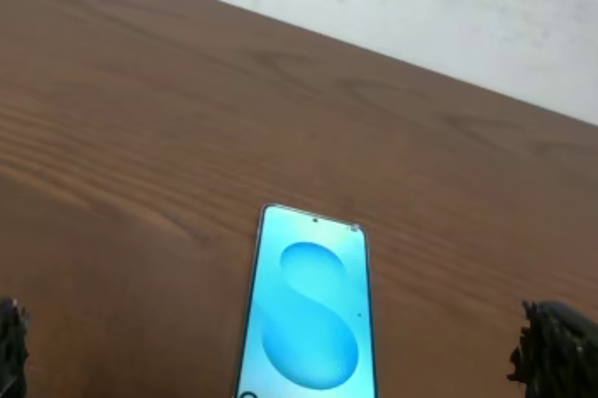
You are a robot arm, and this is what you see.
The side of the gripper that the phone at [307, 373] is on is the right.
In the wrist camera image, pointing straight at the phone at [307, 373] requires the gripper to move down.
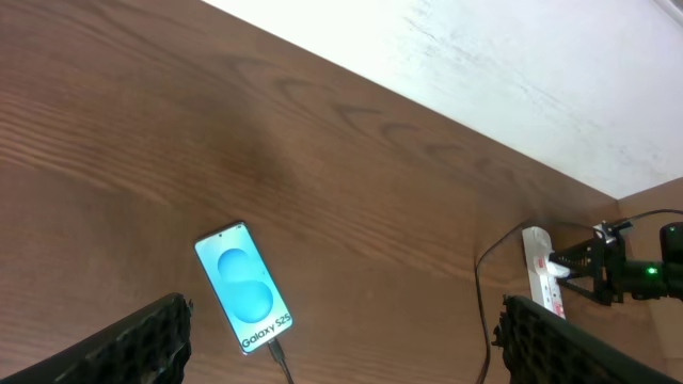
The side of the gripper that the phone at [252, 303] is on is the left.
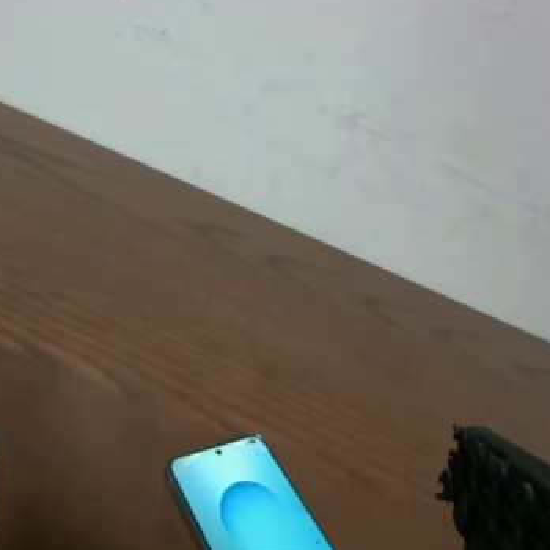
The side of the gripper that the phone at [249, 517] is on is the right.
